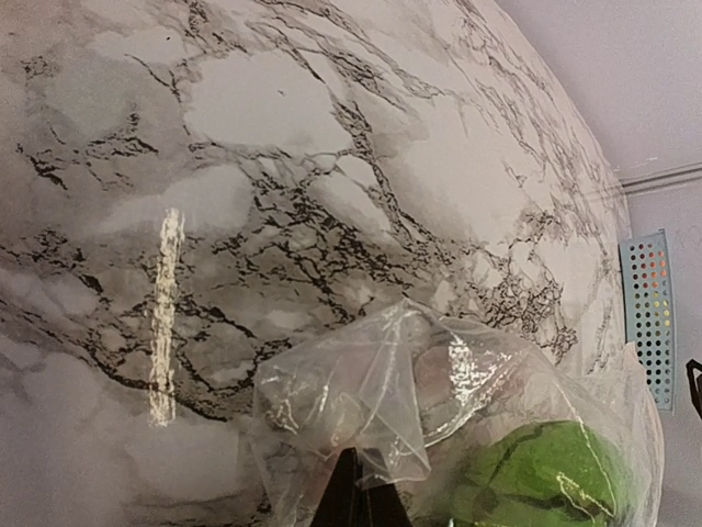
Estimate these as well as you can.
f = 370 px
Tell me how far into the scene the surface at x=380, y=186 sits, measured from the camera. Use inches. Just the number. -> 5.2
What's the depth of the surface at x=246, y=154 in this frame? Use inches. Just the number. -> 3.9
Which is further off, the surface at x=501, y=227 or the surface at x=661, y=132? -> surface at x=661, y=132
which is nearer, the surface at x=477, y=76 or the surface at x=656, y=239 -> surface at x=477, y=76
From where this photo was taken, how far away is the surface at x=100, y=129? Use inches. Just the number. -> 2.8
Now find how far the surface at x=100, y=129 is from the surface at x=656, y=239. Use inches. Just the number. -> 24.8
